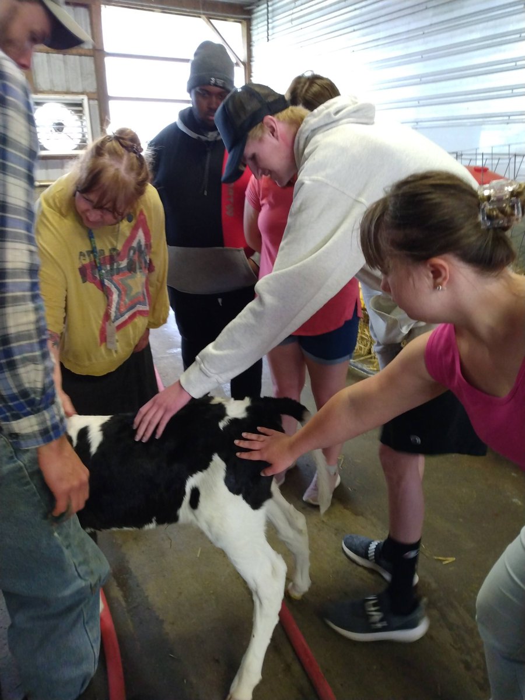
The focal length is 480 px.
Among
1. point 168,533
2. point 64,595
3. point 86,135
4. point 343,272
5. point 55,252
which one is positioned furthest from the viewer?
point 86,135

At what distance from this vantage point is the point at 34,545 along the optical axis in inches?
44.4

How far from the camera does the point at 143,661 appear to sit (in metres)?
1.72

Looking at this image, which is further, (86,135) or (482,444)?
(86,135)

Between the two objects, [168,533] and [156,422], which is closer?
[156,422]

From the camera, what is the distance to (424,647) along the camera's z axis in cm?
175

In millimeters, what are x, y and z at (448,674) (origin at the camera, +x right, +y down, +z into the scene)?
(639, 1115, 1661)

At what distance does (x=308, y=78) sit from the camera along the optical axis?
2014 millimetres

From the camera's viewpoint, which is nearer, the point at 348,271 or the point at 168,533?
the point at 348,271

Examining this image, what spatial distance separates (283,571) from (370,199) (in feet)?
3.96

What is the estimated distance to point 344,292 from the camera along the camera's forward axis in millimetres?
2064

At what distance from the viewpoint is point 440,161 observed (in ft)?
4.84

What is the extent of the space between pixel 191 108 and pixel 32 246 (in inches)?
68.7

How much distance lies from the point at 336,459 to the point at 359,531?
0.35m

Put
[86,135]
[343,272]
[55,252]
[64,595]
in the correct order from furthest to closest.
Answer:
[86,135] → [55,252] → [343,272] → [64,595]

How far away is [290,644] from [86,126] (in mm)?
7949

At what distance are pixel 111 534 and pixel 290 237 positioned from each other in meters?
1.75

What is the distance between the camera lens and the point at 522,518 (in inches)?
94.8

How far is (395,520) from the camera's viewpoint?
179 centimetres

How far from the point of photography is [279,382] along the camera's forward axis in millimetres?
2432

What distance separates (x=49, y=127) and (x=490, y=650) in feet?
27.1

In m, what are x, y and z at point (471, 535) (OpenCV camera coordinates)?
(0.99, 0.88, 2.29)

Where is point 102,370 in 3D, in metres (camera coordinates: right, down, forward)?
(-0.67, 0.08, 2.03)
